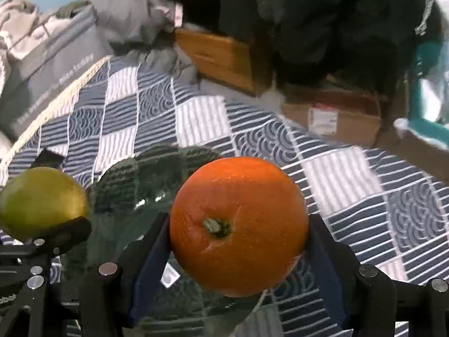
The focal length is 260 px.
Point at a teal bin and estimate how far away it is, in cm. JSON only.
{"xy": [426, 128], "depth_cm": 35.5}
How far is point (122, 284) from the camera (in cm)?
7.0
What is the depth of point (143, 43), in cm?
76.0
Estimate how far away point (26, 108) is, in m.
0.420
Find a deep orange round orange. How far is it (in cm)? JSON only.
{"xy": [238, 216], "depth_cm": 9.6}
